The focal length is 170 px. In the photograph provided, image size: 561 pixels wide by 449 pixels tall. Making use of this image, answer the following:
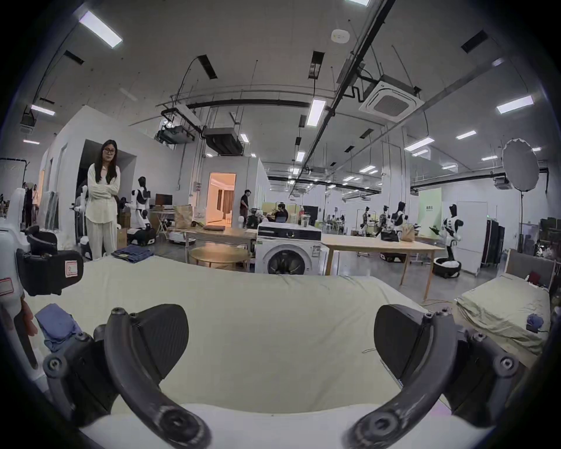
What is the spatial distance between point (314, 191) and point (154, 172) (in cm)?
694.1

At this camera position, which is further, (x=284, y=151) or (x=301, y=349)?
(x=284, y=151)

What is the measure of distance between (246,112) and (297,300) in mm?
7554

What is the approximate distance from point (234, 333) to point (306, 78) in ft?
17.541

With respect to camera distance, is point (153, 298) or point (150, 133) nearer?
point (153, 298)

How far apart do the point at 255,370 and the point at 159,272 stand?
80.3 cm

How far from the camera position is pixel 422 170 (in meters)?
7.137

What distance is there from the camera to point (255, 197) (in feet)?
21.237

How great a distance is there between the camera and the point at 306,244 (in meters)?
1.462

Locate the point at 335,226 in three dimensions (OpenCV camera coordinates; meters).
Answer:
(2.589, 0.075, 7.566)

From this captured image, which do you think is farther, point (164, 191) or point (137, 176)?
point (164, 191)

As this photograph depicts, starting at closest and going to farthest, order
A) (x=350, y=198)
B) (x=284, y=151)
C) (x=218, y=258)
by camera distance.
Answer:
1. (x=218, y=258)
2. (x=350, y=198)
3. (x=284, y=151)

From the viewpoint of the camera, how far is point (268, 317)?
57.4 centimetres

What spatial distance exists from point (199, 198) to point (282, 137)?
5394 millimetres

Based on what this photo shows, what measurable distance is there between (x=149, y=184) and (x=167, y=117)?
2.195 meters

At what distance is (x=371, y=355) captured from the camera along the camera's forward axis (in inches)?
13.90

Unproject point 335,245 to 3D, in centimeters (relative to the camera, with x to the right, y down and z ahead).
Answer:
(49.3, 18.7, 143.2)

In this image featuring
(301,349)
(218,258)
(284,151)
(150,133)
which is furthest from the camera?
(284,151)

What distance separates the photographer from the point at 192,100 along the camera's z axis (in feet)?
14.079

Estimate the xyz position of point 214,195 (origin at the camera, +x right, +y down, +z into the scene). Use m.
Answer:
(-2.905, -1.265, 6.952)

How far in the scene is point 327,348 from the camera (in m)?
0.408

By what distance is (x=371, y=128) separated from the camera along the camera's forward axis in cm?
599.3

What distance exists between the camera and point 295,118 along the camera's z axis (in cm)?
644.9
